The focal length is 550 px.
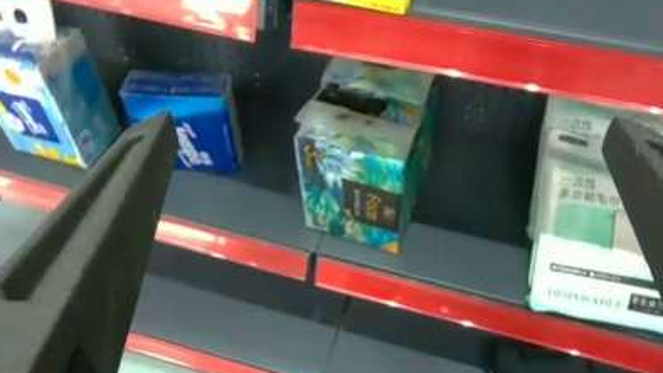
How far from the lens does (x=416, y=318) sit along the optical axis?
1019 mm

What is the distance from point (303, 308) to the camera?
102.8 centimetres

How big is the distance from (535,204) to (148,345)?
0.694 meters

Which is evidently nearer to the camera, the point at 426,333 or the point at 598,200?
the point at 598,200

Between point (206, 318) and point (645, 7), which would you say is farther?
point (206, 318)

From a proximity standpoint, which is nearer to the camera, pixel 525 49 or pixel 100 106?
pixel 525 49

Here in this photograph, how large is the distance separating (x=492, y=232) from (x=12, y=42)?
663 millimetres

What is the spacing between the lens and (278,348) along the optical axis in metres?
0.986

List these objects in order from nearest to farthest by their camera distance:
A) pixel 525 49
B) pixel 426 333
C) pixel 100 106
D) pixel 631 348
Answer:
1. pixel 525 49
2. pixel 631 348
3. pixel 100 106
4. pixel 426 333

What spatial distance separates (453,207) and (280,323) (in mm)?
414

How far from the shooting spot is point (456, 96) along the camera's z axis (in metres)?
0.837

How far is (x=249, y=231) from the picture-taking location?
2.418 feet

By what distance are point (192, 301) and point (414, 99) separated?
618 mm

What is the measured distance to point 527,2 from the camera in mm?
417

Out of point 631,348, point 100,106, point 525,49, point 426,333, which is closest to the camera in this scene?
point 525,49

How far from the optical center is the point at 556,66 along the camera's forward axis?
39.7cm

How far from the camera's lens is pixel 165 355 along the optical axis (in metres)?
1.001

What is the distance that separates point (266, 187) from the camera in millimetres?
790

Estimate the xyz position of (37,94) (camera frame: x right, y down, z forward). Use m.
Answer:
(-0.370, -0.116, 0.704)

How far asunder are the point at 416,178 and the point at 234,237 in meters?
0.249

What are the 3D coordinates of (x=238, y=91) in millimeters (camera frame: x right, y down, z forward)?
(-157, -159, 928)

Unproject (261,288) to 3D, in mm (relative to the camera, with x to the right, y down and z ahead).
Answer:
(-131, 190, 1051)

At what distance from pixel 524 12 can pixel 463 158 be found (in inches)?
17.40
